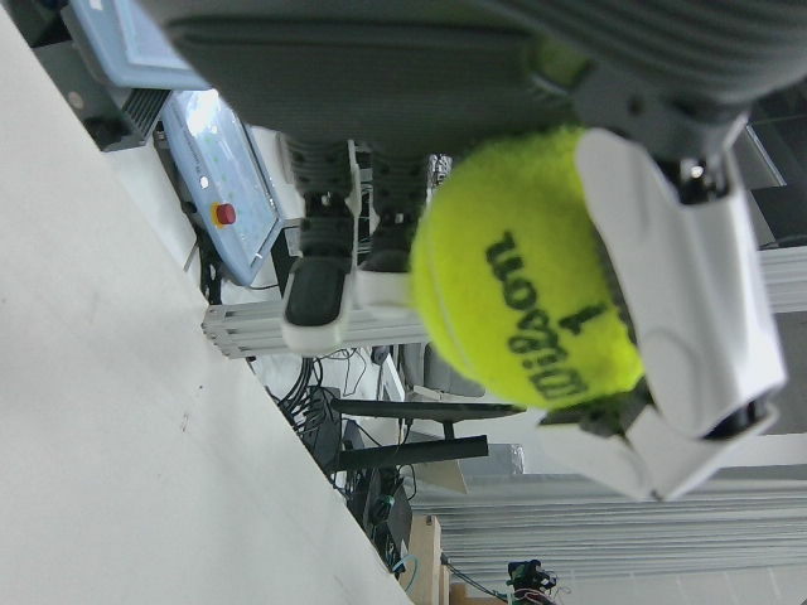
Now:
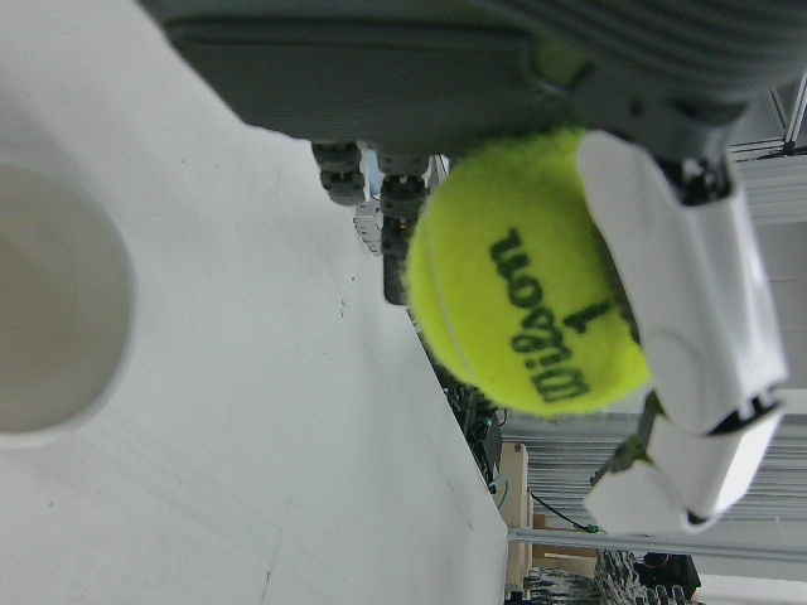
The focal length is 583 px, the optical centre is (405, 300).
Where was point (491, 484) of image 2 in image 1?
[397, 565]
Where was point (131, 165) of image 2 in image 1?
out of view
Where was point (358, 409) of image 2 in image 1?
[207, 527]
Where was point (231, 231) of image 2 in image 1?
[21, 368]
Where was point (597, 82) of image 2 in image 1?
on the gripper
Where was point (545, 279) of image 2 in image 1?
moved
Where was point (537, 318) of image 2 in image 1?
moved
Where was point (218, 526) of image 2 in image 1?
out of view
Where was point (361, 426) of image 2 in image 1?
[211, 545]
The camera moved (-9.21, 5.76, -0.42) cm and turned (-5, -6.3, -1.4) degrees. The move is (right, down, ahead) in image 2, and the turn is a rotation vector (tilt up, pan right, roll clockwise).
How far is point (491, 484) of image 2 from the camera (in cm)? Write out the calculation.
Match in image 1: (397, 565)
Lens distortion: small
With the camera's turn undone = (397, 565) rotated by (5, 6.3, 1.4) degrees = (455, 507)
Disparity in x = 455 - 491 = -36 px
Pixels from centre = 455 - 405 = 50 px
Depth = (focal length × move right - pixels from centre × move ahead) / disparity = (583 × (-9.21) - 50 × (-0.42)) / (-36) = (-5369.43 - (-21)) / (-36) = -5348.43 / (-36) = 148.6 cm
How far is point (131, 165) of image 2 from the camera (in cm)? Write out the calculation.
Match in image 1: out of view, so can't triangulate
Depth by eye ≈ 35.3 cm
